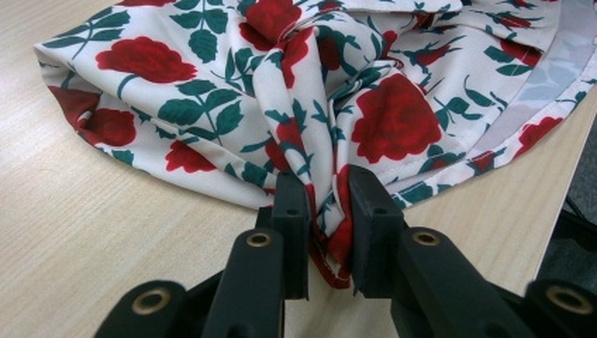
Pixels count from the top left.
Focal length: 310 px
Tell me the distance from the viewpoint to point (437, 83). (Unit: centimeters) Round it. 14 centimeters.
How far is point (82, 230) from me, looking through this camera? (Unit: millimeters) 117 millimeters.
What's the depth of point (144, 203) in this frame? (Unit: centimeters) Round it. 12 centimeters.
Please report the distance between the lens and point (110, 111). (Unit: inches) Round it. 5 inches.
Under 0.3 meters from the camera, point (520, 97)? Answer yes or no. Yes.
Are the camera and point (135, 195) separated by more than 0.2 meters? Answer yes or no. No.
